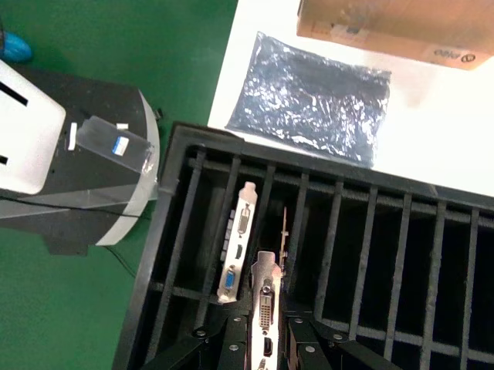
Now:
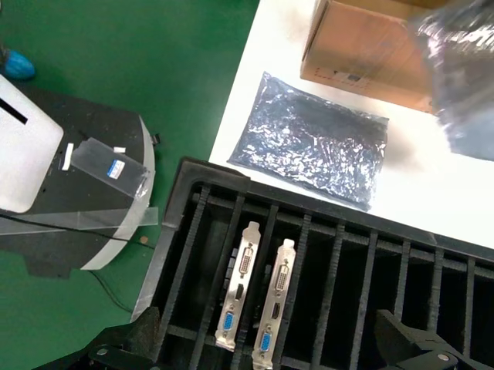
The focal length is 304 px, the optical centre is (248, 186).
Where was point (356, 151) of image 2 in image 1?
[357, 108]
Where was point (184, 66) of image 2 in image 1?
[181, 36]
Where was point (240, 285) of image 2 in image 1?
[239, 245]
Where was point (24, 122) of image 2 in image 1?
[25, 104]
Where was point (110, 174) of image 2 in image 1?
[115, 151]
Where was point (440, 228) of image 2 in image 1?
[446, 183]
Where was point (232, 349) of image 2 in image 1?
[235, 306]
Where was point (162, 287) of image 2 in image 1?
[164, 251]
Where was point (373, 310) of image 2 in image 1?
[373, 264]
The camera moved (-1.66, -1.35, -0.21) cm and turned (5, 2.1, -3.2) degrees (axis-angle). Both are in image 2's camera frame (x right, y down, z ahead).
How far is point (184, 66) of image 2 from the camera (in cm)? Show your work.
In image 1: (181, 36)
Lens distortion: small
With the camera's turn undone = (181, 36) rotated by (-5, -2.1, 3.2) degrees = (180, 63)
Parallax in x = 180 - 184 = -4 px, too small to triangulate
Estimated depth ≈ 130.9 cm
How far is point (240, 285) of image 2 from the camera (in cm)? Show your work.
In image 1: (239, 245)
Lens distortion: small
With the camera's turn undone = (239, 245) rotated by (-5, -2.1, 3.2) degrees = (223, 272)
Parallax in x = 223 - 240 = -17 px
Pixels from centre = 223 - 248 = -25 px
Depth = (focal length · move right - pixels from centre · move ahead) / parallax = (304 · (-1.66) - (-25) · (-0.21)) / (-17) = (-504.64 - 5.25) / (-17) = -509.89 / (-17) = 30.0 cm
